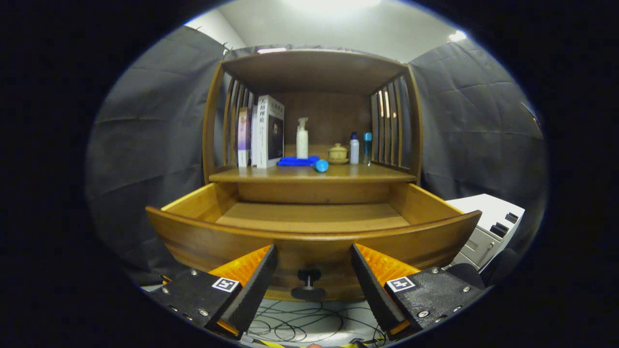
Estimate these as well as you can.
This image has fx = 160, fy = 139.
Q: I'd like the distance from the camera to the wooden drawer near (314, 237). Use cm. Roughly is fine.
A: ~14 cm
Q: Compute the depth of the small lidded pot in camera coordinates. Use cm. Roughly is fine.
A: ~55 cm
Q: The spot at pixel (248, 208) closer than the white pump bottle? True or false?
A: True
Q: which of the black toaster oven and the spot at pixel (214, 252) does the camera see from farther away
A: No black toaster oven visible
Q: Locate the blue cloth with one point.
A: (297, 161)
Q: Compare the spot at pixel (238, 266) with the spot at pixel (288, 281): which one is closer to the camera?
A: The spot at pixel (238, 266)
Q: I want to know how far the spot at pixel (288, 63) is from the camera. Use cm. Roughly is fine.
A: ~34 cm
